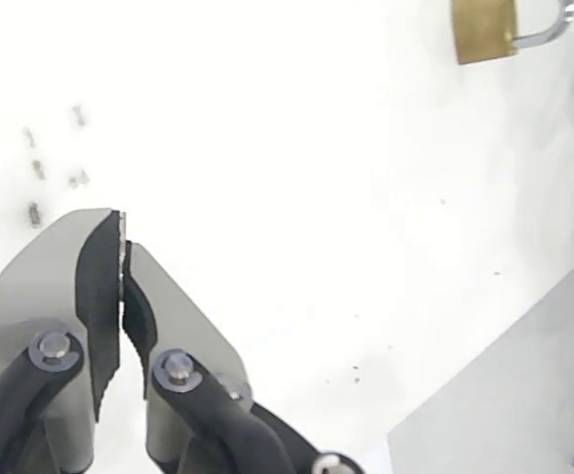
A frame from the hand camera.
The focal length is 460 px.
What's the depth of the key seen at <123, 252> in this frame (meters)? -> 0.119 meters
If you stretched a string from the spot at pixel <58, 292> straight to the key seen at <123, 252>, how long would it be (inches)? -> 1.1 inches
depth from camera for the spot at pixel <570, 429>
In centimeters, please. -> 226.0 centimeters
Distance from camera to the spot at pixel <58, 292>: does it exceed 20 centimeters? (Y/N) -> N
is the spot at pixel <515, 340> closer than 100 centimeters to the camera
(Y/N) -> N
